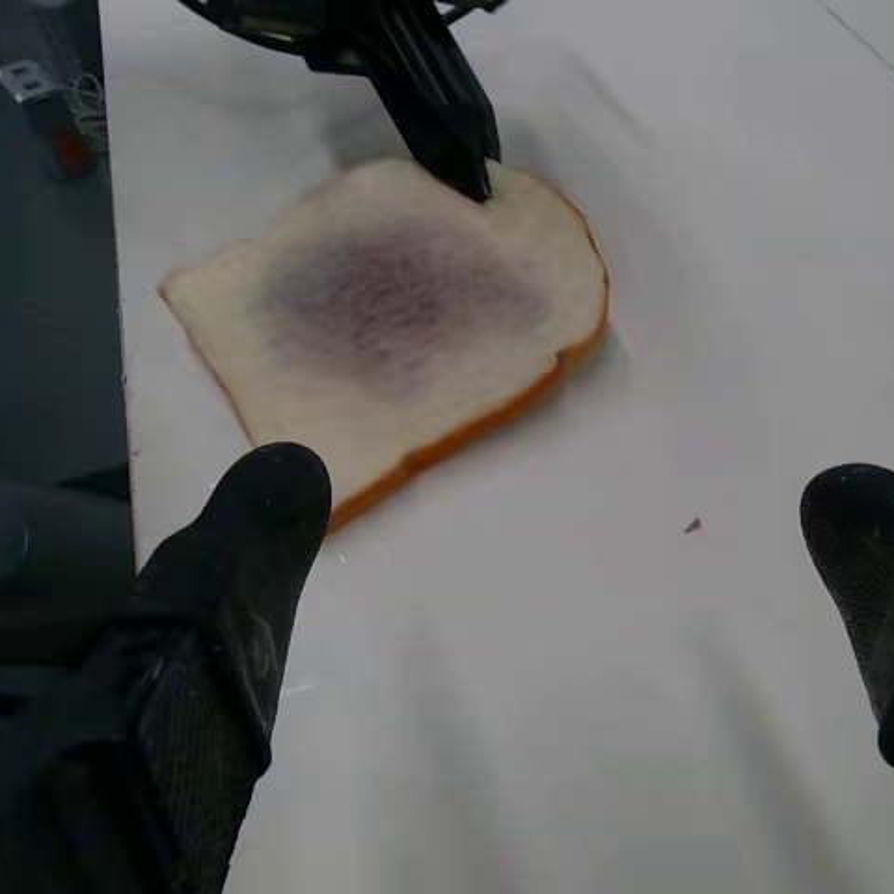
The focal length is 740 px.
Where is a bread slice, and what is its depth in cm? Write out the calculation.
Position in the image: (397, 315)
Opposite edges: (238, 411), (572, 205)
Apparent size = sqrt((572 - 238)^2 + (411 - 205)^2) = 392 px
Physical size: about 14.1 cm
Depth = focal length * physical size / apparent size = 740 * 14.1 / 392 = 26.6 cm
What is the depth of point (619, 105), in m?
0.347
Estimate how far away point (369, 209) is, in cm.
28.0
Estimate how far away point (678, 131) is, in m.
0.338
